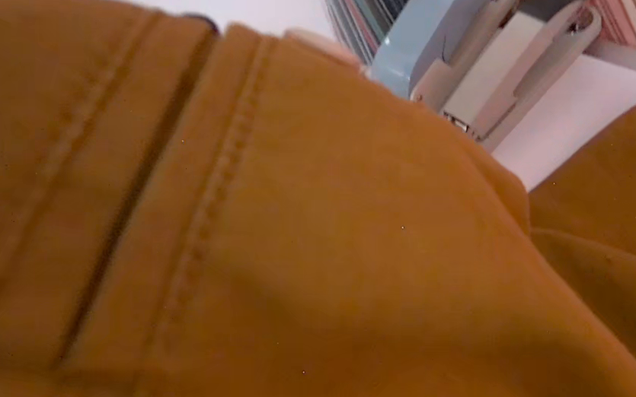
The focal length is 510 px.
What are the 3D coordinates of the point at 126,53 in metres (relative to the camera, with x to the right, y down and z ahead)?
(-0.024, -0.018, 0.077)

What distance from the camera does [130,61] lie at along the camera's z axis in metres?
0.077

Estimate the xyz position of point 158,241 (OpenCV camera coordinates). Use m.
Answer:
(-0.018, 0.005, 0.071)

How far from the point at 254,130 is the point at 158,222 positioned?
1.7cm

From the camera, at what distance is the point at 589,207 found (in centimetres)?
28.1

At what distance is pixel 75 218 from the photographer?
0.070 m

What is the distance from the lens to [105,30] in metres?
0.078

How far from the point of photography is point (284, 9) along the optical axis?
49.6cm

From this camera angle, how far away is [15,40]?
7.5cm

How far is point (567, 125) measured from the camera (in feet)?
1.048

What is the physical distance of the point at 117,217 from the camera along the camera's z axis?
2.82 inches

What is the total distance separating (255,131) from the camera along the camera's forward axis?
7.8cm

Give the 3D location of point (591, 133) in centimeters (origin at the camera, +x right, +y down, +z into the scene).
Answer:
(18.2, -4.1, 30.9)
